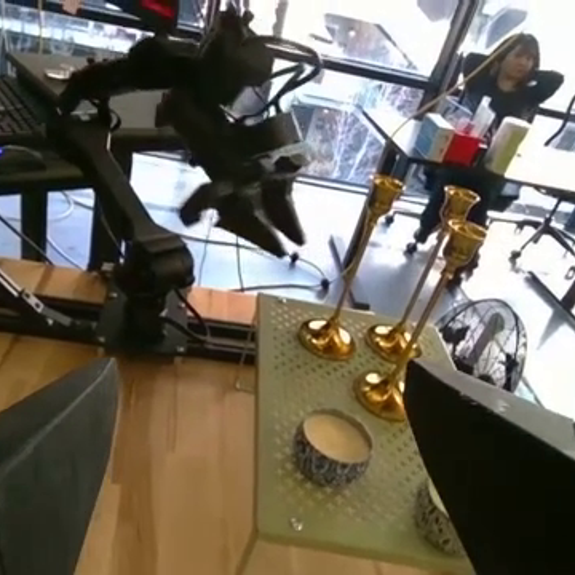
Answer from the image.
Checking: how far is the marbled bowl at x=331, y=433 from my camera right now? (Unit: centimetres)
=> About 42.4 centimetres.
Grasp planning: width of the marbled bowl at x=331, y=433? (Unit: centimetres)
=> About 6.4 centimetres.
